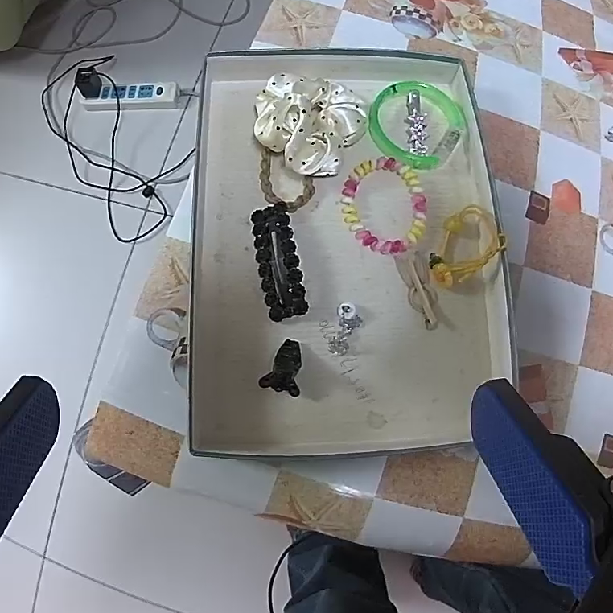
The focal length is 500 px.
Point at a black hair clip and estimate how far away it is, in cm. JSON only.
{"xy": [273, 231], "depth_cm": 34.4}
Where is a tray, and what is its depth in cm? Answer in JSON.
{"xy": [402, 387], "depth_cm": 31.6}
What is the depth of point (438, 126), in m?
0.378
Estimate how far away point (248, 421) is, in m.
0.312
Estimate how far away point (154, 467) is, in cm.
30.8
